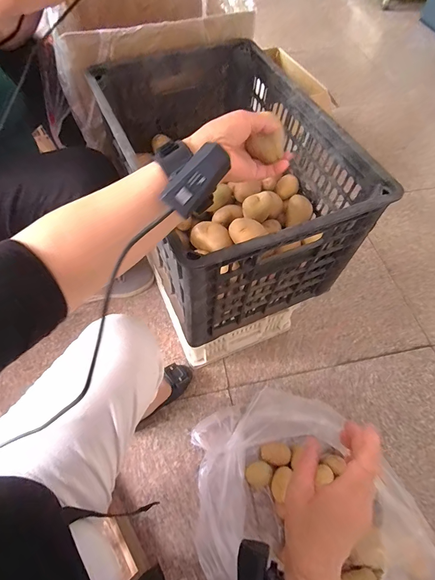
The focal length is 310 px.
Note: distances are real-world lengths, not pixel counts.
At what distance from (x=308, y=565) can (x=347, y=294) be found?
840 mm

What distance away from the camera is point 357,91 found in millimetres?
1685

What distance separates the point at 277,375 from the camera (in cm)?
85.6

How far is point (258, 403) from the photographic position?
2.468 feet

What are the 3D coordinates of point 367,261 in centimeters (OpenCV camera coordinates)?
(51.8, -9.7, 106.4)

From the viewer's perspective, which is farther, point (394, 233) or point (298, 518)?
point (394, 233)

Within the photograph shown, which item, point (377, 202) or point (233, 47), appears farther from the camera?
point (233, 47)

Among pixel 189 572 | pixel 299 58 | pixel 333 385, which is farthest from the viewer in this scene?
pixel 299 58

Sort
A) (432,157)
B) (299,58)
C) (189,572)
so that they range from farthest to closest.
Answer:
(299,58) > (432,157) > (189,572)

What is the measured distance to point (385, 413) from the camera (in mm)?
822

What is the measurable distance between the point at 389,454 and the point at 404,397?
0.533ft

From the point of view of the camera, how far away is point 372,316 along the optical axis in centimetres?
96.7

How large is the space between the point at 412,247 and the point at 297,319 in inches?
21.78

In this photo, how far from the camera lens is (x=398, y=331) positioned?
0.945 metres

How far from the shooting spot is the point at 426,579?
57.4 centimetres

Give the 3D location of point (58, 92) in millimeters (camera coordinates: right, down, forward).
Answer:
(-403, -503, 783)

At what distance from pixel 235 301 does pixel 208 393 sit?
39.1 centimetres

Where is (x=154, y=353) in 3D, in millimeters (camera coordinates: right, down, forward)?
(-93, 94, 458)

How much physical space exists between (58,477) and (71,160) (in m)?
0.543

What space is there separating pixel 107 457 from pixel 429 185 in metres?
1.540

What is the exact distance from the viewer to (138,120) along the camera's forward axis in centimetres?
67.1

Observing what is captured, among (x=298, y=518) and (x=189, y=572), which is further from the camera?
(x=189, y=572)

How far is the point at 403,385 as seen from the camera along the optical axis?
862 mm
